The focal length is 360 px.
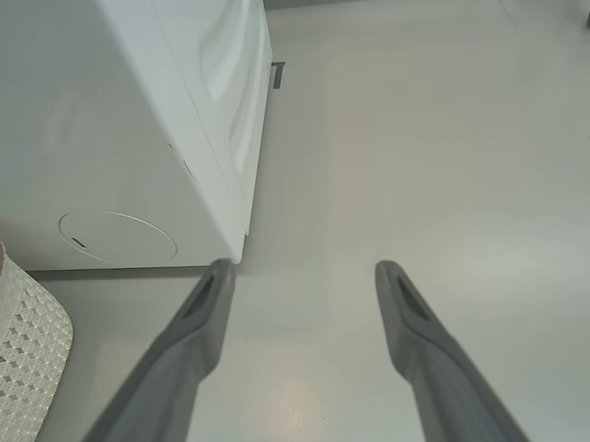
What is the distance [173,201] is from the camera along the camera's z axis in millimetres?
314

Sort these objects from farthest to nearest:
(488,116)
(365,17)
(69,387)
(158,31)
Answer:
(365,17) > (488,116) > (69,387) > (158,31)

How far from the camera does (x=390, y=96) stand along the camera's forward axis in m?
0.624

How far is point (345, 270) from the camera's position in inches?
16.37

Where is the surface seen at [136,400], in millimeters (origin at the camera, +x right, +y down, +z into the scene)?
(-29, 32, 61)

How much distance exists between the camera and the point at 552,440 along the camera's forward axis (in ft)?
0.921

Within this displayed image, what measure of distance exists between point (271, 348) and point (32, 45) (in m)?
0.305

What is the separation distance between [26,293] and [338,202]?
0.361m

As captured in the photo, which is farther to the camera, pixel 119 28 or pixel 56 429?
pixel 56 429

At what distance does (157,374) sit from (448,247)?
16.05 inches

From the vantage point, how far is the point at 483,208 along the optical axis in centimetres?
45.1

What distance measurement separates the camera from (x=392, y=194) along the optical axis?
48.4 cm

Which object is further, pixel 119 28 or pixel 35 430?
pixel 35 430

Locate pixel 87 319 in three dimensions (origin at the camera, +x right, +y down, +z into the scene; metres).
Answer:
(-0.249, 0.116, 0.411)

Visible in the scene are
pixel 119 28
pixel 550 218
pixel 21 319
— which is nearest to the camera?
pixel 119 28

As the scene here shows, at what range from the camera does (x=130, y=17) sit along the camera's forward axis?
0.700 ft

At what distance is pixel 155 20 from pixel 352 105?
1.387ft

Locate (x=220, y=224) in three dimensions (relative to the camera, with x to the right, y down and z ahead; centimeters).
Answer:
(-7.3, 0.4, 34.5)

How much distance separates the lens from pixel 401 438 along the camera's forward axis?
0.295 meters

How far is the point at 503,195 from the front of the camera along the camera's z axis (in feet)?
1.513

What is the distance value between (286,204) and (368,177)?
0.392 feet

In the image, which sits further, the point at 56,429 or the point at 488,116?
the point at 488,116

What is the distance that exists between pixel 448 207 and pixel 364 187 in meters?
0.111
